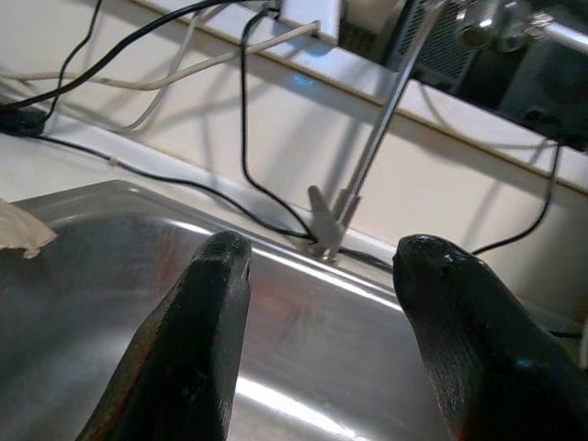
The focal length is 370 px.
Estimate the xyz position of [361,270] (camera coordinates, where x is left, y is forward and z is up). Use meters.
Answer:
(-0.094, 0.502, -0.073)

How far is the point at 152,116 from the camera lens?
518mm

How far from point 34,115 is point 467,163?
22.81 inches

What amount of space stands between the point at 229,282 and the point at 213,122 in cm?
47.4

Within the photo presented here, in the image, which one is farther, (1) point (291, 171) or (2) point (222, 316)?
(1) point (291, 171)

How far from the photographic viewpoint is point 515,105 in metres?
0.513

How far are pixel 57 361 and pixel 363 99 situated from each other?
45.8cm

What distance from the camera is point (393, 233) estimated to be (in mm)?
533

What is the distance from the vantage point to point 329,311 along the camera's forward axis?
0.447 meters

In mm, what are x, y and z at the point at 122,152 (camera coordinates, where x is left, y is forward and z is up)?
(237, 520, 88)

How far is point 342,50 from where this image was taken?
453 millimetres

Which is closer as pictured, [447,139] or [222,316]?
[222,316]

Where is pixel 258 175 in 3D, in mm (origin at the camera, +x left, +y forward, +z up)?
(47, 528, 58)

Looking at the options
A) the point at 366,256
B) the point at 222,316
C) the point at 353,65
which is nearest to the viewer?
the point at 222,316

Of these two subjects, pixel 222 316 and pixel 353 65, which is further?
pixel 353 65

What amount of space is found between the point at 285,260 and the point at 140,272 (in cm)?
16.3

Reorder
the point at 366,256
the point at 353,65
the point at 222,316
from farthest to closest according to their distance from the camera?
the point at 366,256 → the point at 353,65 → the point at 222,316

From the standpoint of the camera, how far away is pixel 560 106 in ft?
1.687

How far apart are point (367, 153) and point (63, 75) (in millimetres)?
400

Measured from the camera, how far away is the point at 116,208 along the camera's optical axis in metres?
0.387

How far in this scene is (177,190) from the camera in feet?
1.683

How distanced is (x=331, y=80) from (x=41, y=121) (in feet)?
1.266

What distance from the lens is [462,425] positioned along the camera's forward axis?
0.231 ft
